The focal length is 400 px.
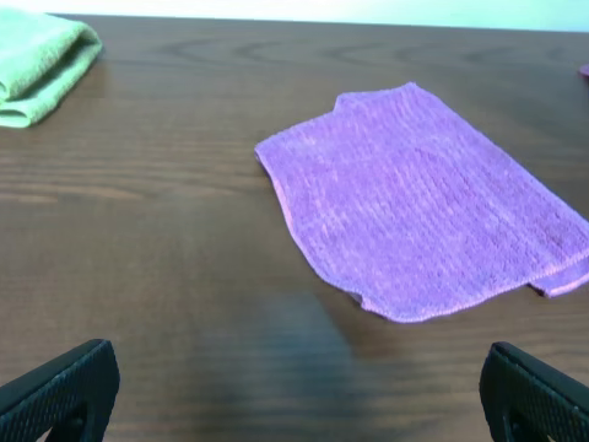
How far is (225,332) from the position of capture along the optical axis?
0.237m

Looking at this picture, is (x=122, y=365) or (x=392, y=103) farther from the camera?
(x=392, y=103)

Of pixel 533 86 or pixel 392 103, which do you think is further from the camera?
pixel 533 86

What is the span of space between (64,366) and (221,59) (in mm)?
451

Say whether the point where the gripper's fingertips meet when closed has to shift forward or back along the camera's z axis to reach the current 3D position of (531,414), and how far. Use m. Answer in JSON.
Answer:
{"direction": "back", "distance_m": 0.019}

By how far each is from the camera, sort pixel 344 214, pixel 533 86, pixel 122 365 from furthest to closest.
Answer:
pixel 533 86, pixel 344 214, pixel 122 365

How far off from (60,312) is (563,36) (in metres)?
0.774

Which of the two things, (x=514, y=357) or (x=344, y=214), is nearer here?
(x=514, y=357)

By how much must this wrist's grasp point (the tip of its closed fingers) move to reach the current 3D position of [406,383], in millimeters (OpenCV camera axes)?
(64, 58, 130)

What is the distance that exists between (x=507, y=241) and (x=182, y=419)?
0.251 meters

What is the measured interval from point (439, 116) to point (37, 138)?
369mm

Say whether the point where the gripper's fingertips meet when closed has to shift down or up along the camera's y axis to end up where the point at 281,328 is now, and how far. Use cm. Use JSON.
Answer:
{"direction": "down", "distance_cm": 3.1}

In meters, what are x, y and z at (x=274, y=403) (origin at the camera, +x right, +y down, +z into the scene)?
(-0.011, 0.097, 0.212)

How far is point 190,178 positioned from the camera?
32.5 cm

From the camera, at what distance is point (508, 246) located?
292 mm

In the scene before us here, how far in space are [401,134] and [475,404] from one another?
238 millimetres

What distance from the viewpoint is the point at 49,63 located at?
1.229ft

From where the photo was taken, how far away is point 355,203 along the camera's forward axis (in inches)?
12.57

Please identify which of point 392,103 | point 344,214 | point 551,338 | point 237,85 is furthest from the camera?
point 237,85

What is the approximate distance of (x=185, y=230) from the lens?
0.288 m

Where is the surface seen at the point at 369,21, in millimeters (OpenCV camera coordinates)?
(113, -298, 593)

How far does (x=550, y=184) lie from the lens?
362 millimetres

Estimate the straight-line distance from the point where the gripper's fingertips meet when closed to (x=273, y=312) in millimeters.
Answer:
156

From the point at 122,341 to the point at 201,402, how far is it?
0.059 meters

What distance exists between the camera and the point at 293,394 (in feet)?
0.708

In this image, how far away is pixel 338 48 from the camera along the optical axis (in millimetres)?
518

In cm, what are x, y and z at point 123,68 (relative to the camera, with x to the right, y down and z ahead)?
(-18.8, -16.8, 43.6)
